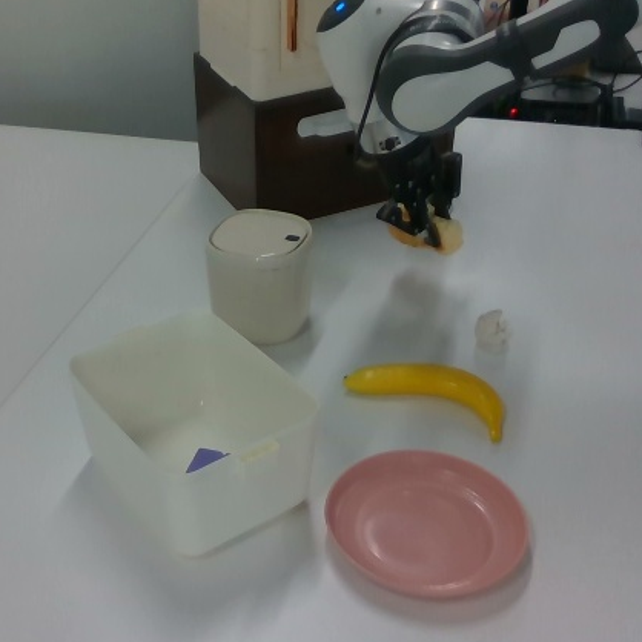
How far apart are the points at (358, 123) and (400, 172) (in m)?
0.09
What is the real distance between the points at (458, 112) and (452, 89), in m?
0.03
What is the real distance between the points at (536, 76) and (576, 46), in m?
0.04
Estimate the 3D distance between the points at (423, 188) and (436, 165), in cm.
3.8
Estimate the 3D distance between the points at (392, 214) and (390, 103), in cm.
23.0
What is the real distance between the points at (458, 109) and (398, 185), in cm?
21.4
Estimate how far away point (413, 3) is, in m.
1.03
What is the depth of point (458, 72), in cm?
95.5
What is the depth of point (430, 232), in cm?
125.2
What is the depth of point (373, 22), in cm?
104.2
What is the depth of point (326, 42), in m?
1.06
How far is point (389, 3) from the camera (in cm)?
103.8
